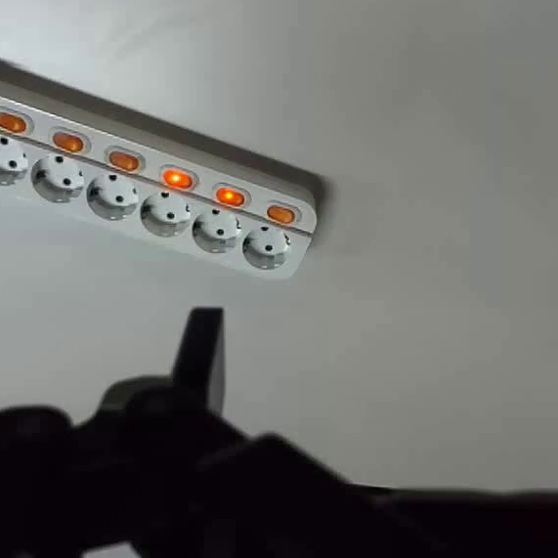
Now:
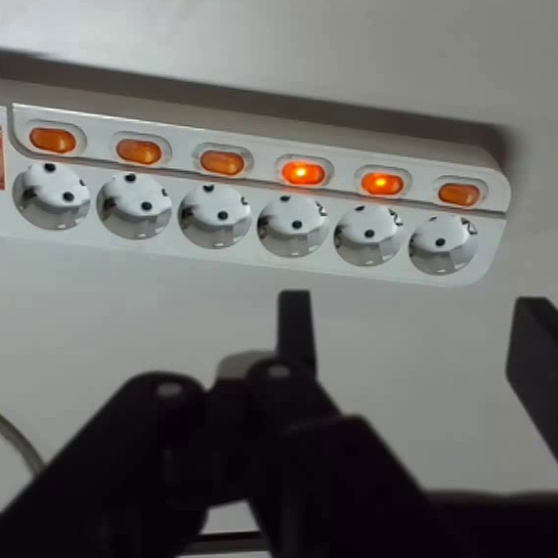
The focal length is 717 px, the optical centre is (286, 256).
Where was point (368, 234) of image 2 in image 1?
[219, 232]
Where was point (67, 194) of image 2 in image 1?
[12, 162]
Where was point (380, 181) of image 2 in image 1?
[229, 195]
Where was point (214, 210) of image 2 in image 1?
[114, 194]
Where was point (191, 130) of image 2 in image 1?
[106, 135]
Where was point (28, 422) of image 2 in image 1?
out of view
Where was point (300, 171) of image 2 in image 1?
[175, 177]
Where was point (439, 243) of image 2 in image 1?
[267, 248]
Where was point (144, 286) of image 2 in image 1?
[55, 242]
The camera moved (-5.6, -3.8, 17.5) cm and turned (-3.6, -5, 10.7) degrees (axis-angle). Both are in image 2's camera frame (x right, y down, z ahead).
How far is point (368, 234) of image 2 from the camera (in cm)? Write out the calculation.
In image 1: (219, 232)
Lens distortion: small
Without the rotation = (219, 232) rotated by (3.6, 5, -10.7) degrees = (274, 194)
Parallax in x = 274 - 368 = -94 px
Pixels from centre = 274 - 286 = -12 px
Depth = (focal length * move right - pixels from centre * move ahead) / parallax = (717 * (-5.6) - (-12) * 17.5) / (-94) = (-4015.2 - (-210)) / (-94) = -3805.2 / (-94) = 40.5 cm
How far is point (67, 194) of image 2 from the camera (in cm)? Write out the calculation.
In image 1: (12, 162)
Lens distortion: small
Without the rotation = (12, 162) rotated by (3.6, 5, -10.7) degrees = (63, 165)
Parallax in y = 165 - 194 = -29 px
Pixels from centre = 165 - 256 = -91 px
Depth = (focal length * move down - pixels from centre * move ahead) / parallax = (717 * (-3.8) - (-91) * 17.5) / (-29) = (-2724.6 - (-1592.5)) / (-29) = -1132.1 / (-29) = 39.0 cm
